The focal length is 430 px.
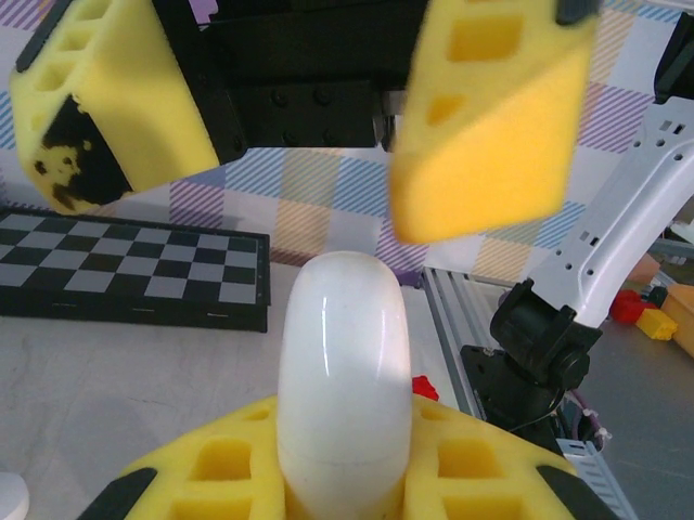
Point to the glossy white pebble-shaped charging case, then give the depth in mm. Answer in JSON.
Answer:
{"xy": [344, 379], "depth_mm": 63}

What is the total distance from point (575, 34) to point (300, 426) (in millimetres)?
68

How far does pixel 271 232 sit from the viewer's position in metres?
0.72

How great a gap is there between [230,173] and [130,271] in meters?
0.24

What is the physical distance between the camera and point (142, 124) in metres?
0.11

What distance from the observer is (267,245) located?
616 mm

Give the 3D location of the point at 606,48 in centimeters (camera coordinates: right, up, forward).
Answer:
(37.7, 30.2, 59.7)

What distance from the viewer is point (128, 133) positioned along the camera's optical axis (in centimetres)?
10.6

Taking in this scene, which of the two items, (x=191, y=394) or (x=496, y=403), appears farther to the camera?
(x=496, y=403)

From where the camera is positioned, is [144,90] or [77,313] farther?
[77,313]

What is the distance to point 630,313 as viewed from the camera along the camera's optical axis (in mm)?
688

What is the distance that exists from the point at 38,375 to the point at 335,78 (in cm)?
41.6

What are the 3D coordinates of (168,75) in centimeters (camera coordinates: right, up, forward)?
(-4.8, 5.2, 11.8)

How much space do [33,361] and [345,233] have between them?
0.46 metres

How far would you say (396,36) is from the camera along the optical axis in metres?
0.12

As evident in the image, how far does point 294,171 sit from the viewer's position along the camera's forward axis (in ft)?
2.20

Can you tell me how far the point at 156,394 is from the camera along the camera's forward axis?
40.1 cm

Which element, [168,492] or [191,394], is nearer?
[168,492]
